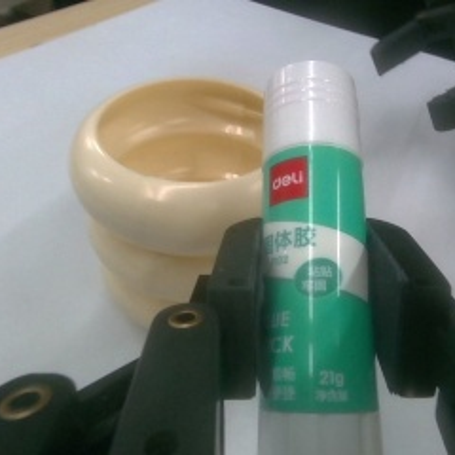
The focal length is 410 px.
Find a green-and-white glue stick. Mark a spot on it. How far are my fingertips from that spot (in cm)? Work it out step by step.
Where the fingertips would meet: at (308, 254), depth ~ 11.4 cm
Green-and-white glue stick: at (319, 416), depth ~ 6.6 cm
Forward = object depth - fingertip depth = 6.6 - 11.4 = -4.8 cm
Right of the fingertips ~ -0.2 cm
Down from the fingertips ~ 2.3 cm
Straight-line distance = sqrt(forward**2 + right**2 + down**2) = sqrt((-4.8)**2 + (-0.2)**2 + 2.3**2) = 5.3 cm
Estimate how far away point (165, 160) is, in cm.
22.3
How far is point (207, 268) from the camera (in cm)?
17.0
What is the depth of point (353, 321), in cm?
7.3
